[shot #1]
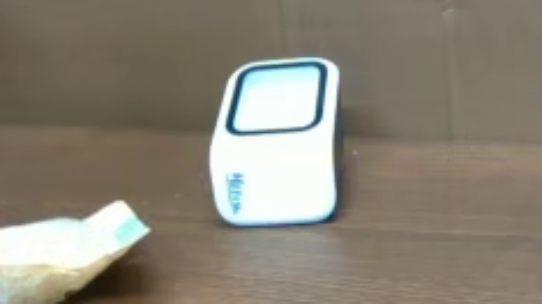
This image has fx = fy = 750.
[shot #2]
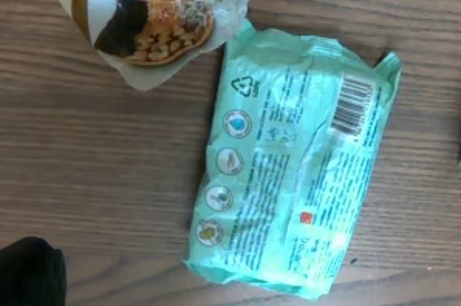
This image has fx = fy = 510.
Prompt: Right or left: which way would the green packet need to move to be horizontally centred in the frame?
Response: Left.

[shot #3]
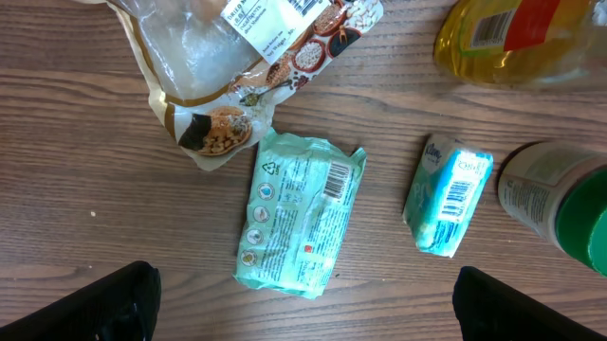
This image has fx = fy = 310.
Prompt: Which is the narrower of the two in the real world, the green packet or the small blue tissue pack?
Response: The small blue tissue pack.

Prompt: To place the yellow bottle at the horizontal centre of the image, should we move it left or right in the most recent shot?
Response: Left.

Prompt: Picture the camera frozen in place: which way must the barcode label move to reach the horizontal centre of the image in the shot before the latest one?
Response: Left.

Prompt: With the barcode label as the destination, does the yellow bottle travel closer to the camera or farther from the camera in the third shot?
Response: Farther.

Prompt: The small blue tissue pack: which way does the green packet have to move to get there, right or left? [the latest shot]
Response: Right.

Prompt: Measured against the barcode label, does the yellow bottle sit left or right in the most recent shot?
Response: Right.

